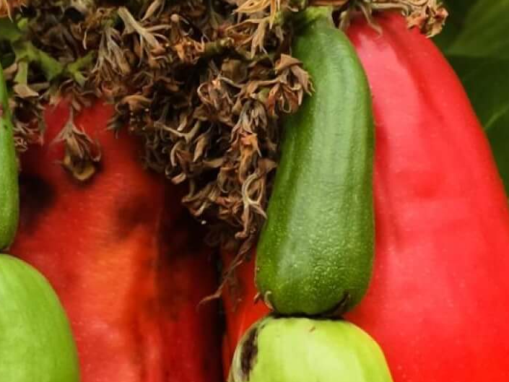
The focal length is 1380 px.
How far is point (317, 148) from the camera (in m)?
0.183
